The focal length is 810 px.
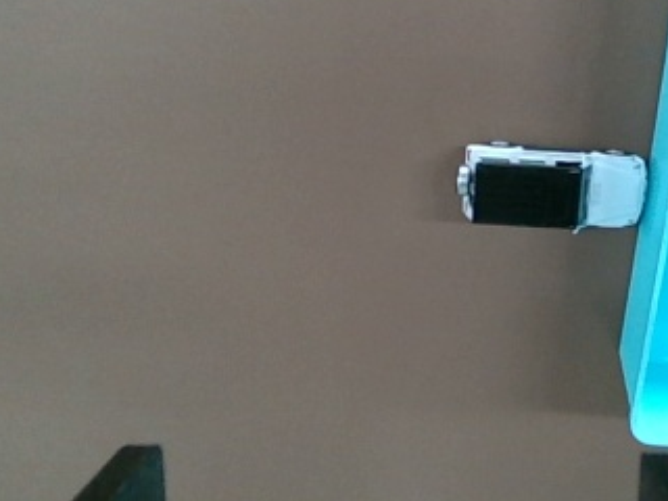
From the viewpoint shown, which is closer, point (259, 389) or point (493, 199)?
point (493, 199)

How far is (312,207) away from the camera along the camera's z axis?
23.51 inches

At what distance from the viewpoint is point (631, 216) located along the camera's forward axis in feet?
1.743

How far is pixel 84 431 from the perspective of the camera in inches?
26.98

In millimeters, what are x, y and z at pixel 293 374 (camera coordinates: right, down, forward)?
(-29, 94, 642)

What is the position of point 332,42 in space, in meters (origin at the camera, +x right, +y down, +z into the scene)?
(0.000, -0.144, 0.557)

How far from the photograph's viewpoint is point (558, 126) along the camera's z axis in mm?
550

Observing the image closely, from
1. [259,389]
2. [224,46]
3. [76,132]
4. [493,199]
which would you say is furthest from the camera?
[259,389]

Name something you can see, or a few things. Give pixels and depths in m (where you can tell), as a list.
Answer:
- jeep (550, 191): 0.515 m
- bin (666, 295)

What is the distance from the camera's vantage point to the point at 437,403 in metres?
0.631

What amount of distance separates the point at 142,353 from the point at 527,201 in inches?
12.63

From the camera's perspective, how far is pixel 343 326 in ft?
2.043

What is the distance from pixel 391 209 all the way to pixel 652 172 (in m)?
0.187

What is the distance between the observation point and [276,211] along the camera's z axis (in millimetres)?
603

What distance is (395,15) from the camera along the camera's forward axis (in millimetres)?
544

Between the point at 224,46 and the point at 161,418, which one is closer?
the point at 224,46

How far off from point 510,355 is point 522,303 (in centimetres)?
4.3

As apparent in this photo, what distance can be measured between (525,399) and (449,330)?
81 millimetres
